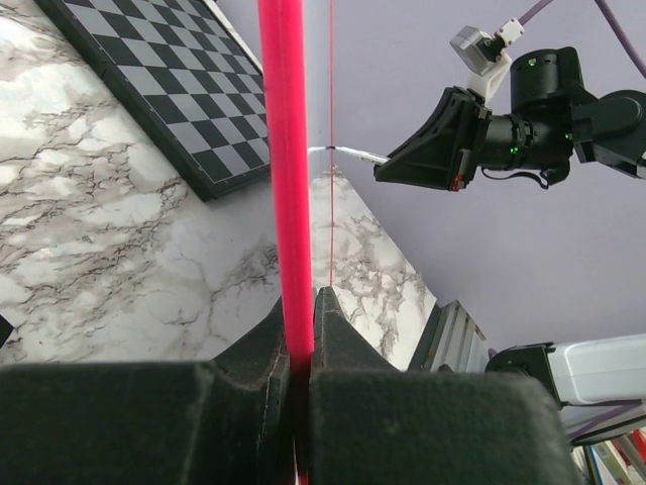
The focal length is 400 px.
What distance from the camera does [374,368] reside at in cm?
7.6

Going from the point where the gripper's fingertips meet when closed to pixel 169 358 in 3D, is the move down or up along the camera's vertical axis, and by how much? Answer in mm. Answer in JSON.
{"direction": "down", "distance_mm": 56}

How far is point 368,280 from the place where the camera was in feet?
1.789

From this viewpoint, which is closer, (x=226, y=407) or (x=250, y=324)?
(x=226, y=407)

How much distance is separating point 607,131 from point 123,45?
0.479 meters

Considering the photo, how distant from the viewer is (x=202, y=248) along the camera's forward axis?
1.134ft

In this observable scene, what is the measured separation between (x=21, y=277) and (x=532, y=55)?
1.645 feet

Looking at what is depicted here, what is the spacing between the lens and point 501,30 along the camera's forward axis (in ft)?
1.226

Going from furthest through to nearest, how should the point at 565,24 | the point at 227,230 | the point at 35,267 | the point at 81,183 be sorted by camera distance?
1. the point at 565,24
2. the point at 227,230
3. the point at 81,183
4. the point at 35,267

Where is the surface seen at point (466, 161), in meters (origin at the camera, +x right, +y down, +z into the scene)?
(0.149, -0.091, 0.416)

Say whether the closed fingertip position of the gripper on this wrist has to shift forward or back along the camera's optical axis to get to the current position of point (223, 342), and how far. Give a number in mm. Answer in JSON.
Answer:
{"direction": "forward", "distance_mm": 157}

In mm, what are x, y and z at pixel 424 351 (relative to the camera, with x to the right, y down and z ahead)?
(138, 145, 552)

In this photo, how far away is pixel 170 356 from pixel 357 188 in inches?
21.10

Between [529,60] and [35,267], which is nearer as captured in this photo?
[35,267]

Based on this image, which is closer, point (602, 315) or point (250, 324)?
point (250, 324)

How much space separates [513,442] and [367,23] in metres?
0.755

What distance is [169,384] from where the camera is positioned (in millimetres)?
33

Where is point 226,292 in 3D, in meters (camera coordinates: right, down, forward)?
(-0.085, 0.039, 0.338)

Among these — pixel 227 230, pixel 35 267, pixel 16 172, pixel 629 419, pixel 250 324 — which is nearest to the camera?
pixel 35 267

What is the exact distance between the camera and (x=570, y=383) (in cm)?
37.5

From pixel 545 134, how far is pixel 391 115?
0.326 m

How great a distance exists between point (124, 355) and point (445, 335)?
508mm

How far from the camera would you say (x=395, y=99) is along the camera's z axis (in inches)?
26.91

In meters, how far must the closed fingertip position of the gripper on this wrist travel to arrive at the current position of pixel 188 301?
0.184

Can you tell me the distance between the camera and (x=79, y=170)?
297 millimetres

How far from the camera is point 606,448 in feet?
2.817

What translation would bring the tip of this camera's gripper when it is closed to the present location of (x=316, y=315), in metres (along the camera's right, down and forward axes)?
(0.004, 0.000, -0.038)
